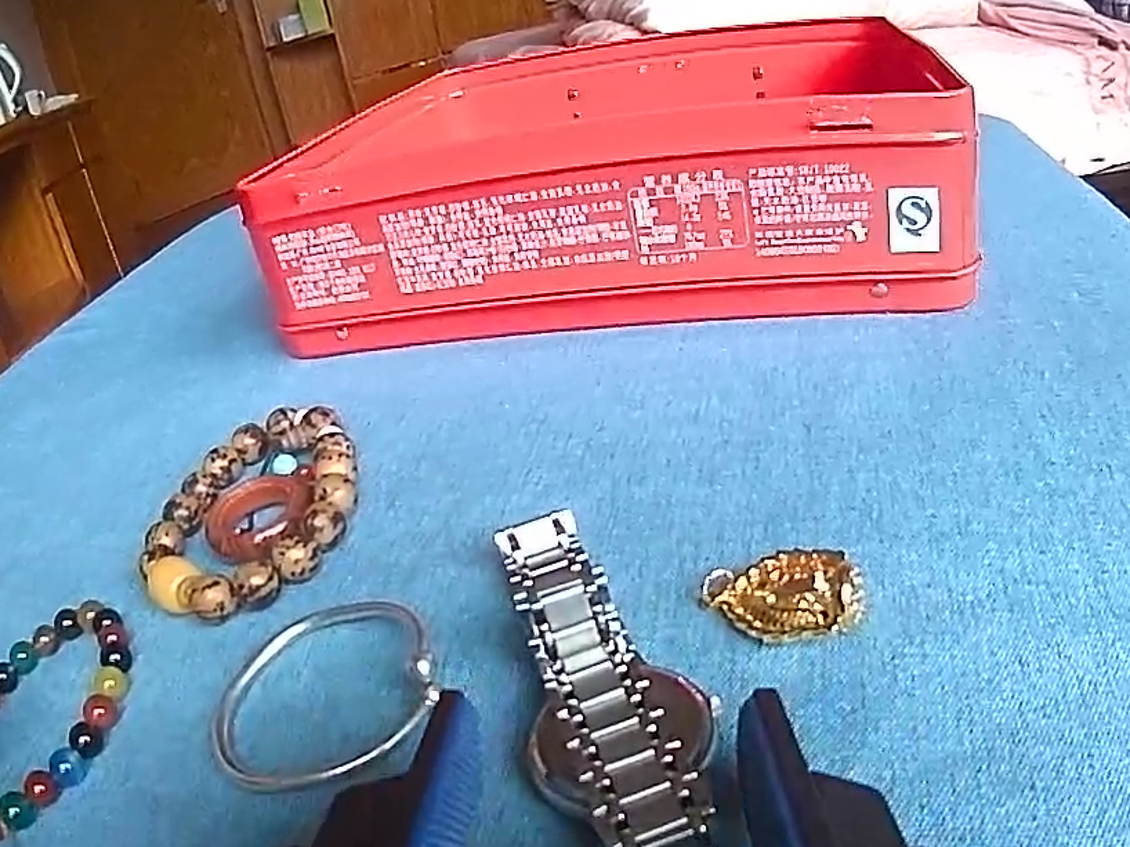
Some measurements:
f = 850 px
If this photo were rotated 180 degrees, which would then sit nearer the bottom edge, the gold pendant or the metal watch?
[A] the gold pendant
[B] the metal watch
A
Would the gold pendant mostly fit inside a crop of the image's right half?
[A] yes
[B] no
A
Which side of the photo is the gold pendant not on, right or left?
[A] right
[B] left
B
